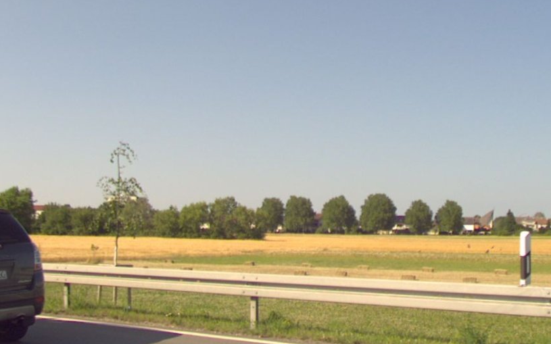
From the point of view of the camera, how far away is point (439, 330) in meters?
24.5

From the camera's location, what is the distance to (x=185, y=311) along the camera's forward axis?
1135cm

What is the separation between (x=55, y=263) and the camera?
6.65 m

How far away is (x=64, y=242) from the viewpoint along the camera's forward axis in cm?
678

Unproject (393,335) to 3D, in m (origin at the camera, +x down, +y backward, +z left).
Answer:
(5.50, -22.97, -4.05)

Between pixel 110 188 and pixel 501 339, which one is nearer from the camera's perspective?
pixel 110 188

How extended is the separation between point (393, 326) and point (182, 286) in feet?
55.9

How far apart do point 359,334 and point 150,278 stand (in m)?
14.3

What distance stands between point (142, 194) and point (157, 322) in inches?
217

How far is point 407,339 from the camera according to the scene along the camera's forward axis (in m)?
22.1

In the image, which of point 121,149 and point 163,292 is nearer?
point 163,292

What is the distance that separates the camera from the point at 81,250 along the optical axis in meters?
7.04

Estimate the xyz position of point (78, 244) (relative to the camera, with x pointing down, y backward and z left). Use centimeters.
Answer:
(75, -704, 206)

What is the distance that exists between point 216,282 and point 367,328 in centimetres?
1621

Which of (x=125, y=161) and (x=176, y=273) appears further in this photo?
(x=125, y=161)

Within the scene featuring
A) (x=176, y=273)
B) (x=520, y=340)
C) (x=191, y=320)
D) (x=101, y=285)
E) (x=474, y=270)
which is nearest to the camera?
(x=101, y=285)

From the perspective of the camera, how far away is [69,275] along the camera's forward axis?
669 centimetres

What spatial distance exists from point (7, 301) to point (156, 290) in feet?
12.6

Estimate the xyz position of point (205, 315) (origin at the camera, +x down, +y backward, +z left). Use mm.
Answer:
(2226, -10662, 1129)

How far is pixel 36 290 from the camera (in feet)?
21.2

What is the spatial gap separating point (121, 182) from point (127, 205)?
1.23 m

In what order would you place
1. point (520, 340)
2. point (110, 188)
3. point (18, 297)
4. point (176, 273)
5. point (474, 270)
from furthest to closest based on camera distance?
point (474, 270) → point (520, 340) → point (110, 188) → point (176, 273) → point (18, 297)

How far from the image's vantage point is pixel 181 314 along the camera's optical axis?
447 inches
